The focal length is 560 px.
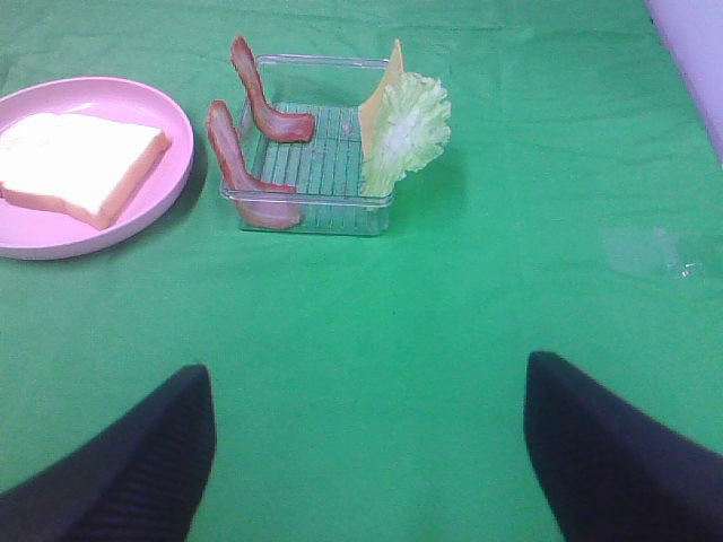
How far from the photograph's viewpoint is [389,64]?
49.5 cm

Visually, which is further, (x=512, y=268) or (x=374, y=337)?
(x=512, y=268)

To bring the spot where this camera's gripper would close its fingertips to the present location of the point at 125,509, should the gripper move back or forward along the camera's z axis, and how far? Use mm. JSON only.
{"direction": "back", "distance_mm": 43}

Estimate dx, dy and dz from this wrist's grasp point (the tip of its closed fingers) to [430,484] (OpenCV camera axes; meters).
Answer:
(0.042, 0.109, 0.217)

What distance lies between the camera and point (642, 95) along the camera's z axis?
595 mm

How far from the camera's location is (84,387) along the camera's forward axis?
370 mm

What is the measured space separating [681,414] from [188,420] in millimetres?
369

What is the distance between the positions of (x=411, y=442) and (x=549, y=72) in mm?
443

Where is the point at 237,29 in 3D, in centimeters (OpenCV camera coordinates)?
(-14.0, -25.1, 64.9)

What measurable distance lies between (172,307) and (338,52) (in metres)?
0.358

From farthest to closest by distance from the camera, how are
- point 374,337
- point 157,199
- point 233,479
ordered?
point 157,199 > point 374,337 > point 233,479

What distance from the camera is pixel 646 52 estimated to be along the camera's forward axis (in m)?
0.647

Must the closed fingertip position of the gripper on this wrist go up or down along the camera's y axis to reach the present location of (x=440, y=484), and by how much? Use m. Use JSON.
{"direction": "down", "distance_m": 0.109}

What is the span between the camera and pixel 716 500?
0.217ft

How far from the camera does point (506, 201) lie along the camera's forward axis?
0.491 meters

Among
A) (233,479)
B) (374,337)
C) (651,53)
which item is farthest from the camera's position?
(651,53)

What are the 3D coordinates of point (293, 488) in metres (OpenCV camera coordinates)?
(-0.040, 0.141, 0.335)

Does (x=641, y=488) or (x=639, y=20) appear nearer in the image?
(x=641, y=488)

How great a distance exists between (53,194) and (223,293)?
15.7 cm

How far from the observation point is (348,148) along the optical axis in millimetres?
528

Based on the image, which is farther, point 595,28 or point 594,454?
point 595,28

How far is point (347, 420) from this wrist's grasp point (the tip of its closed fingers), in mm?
253

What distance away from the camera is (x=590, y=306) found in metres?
0.423

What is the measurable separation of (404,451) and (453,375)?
63mm

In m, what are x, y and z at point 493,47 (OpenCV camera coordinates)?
(0.150, -0.229, 0.643)

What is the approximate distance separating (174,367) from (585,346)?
0.285m

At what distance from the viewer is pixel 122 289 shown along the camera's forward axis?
420 millimetres
